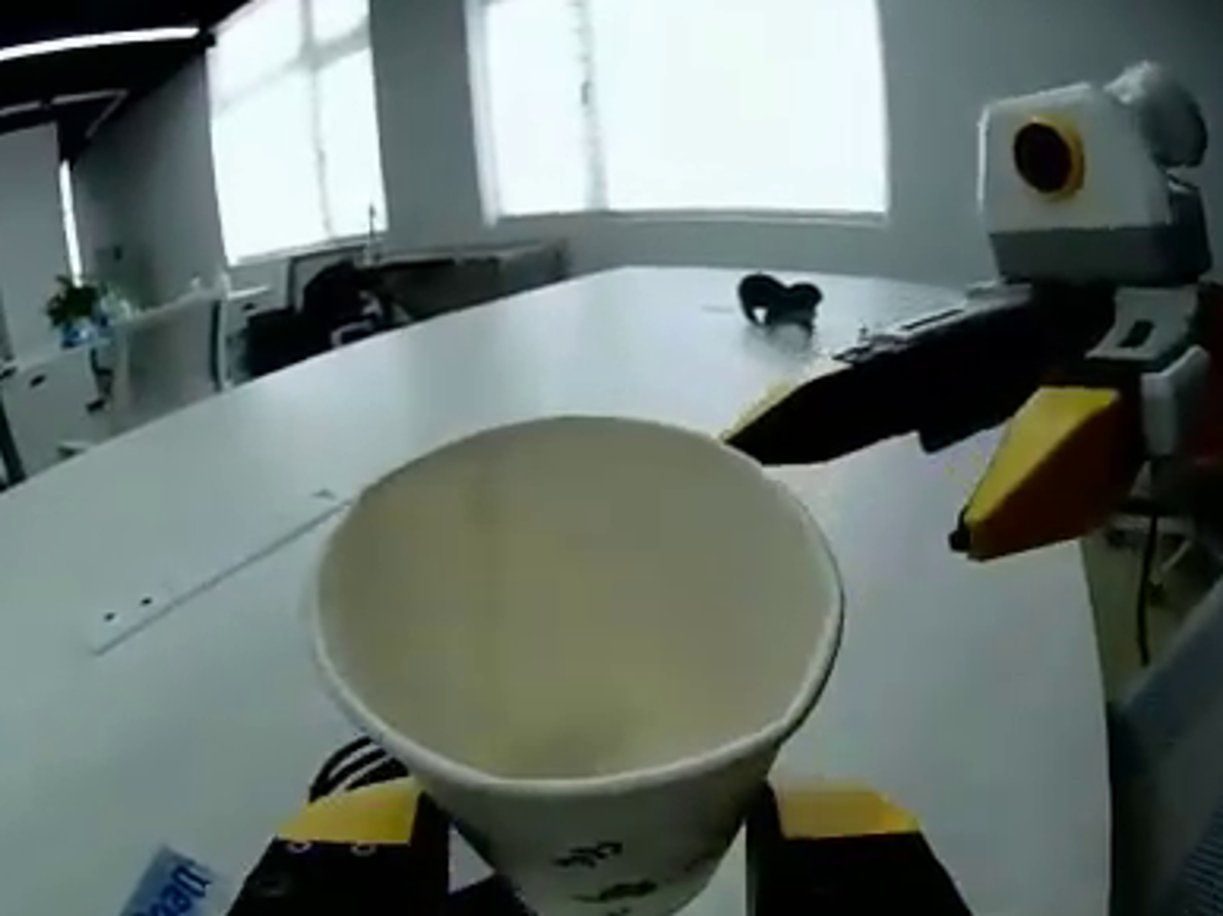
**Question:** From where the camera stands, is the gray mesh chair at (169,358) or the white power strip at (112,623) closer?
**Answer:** the white power strip

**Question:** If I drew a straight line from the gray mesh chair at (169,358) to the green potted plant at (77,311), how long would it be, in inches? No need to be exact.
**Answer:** 70 inches

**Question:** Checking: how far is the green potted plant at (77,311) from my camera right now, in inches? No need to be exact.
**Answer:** 103 inches

